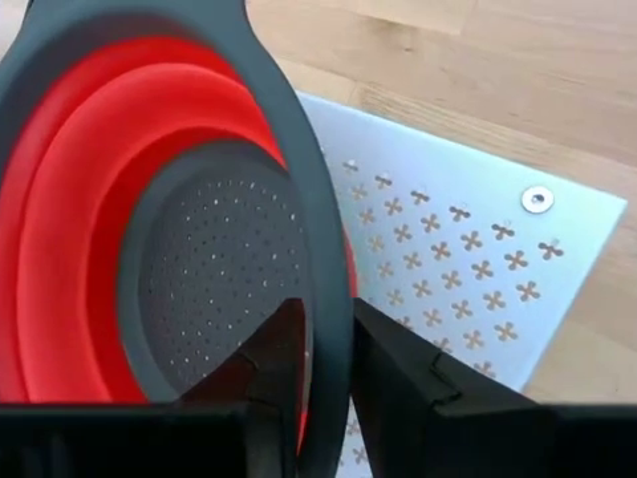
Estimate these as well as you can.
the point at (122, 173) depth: 0.190 m.
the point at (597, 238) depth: 0.147 m.
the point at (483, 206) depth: 0.160 m.
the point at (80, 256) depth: 0.195 m.
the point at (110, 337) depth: 0.195 m.
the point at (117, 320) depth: 0.199 m.
